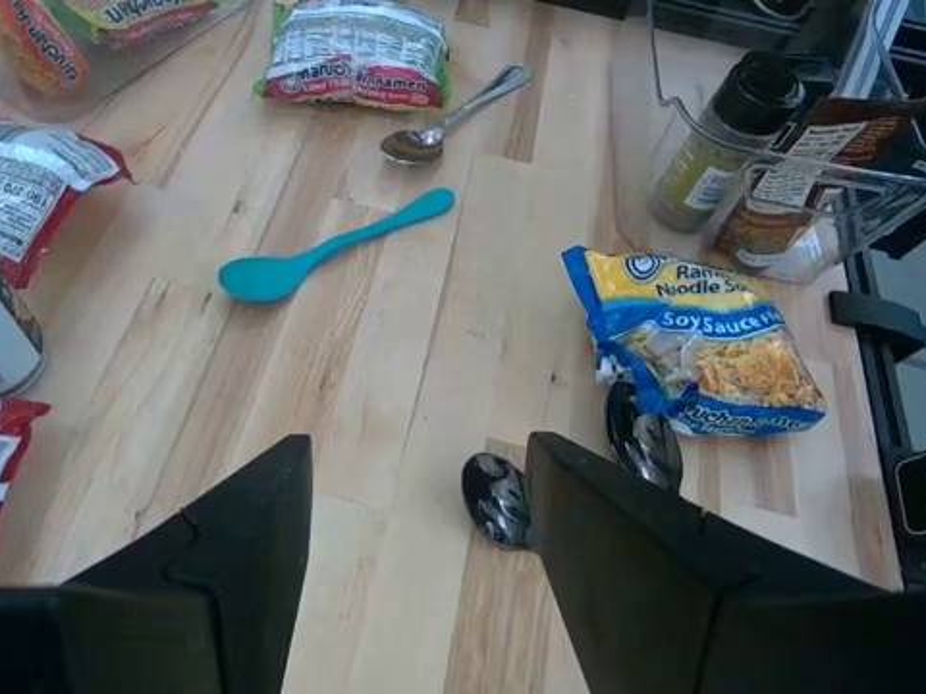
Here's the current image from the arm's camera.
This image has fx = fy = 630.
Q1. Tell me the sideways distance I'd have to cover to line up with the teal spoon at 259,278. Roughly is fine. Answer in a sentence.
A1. I need to move sideways to line up with the teal spoon at 259,278, and the move is 8 cm left.

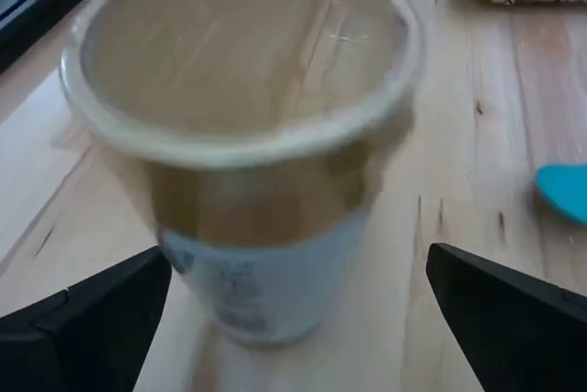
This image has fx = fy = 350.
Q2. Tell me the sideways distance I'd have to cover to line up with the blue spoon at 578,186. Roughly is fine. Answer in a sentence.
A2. I need to move sideways to line up with the blue spoon at 578,186, and the move is 13 cm right.

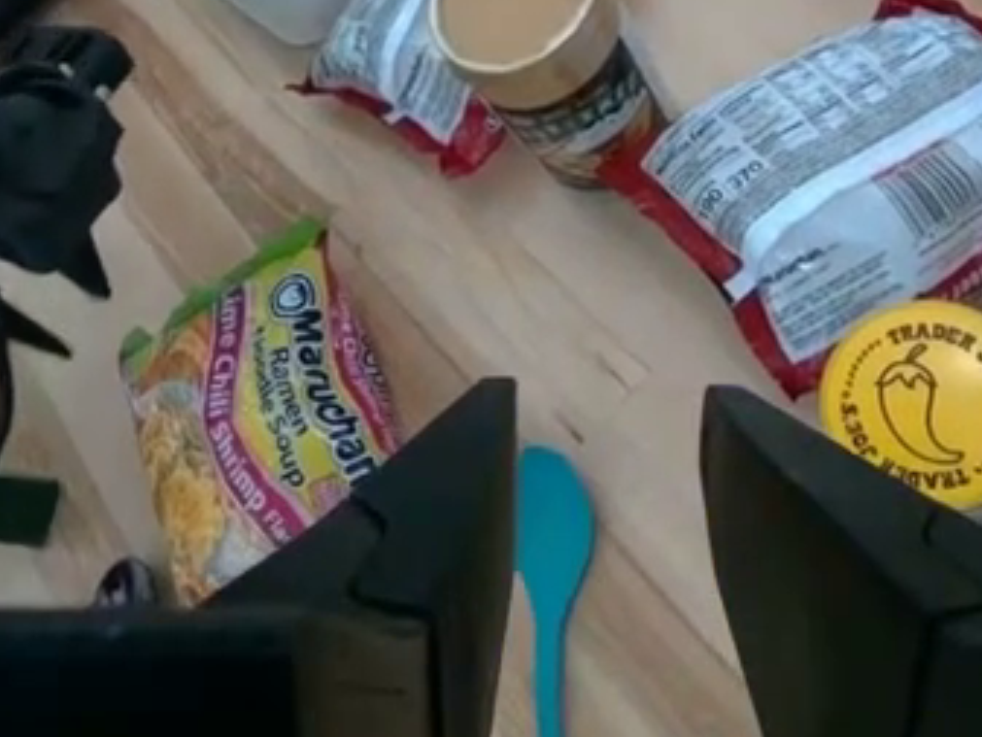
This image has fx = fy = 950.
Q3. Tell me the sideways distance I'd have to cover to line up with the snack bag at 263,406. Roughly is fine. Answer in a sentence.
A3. I need to move sideways to line up with the snack bag at 263,406, and the move is 11 cm left.

